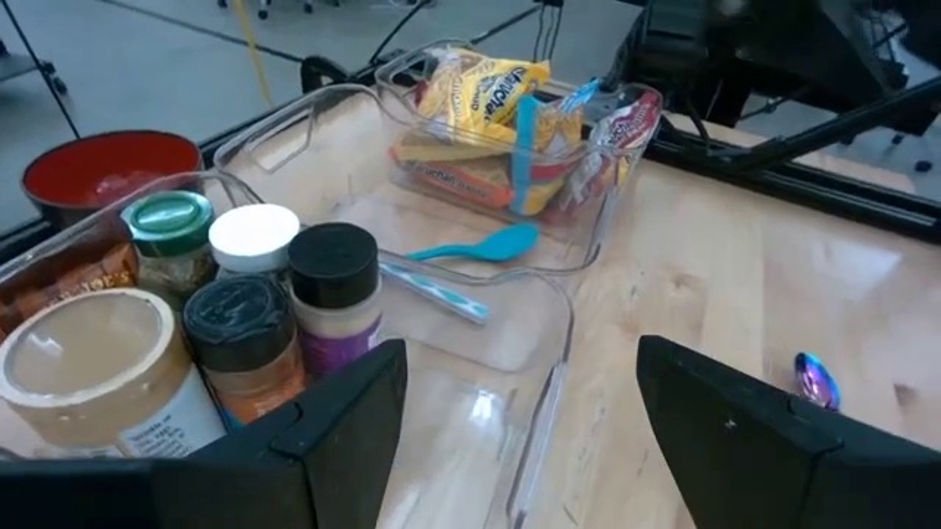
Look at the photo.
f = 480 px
<question>Which side should I shove the bowl at pixel x=83, y=175 from, left or right, so it slides out of the frame across the more distant side edge?</question>
<answer>left</answer>
<question>If the camera pans left, will the iridescent purple spoon at pixel x=818, y=387 drift toward the middle of the frame?</question>
<answer>no</answer>
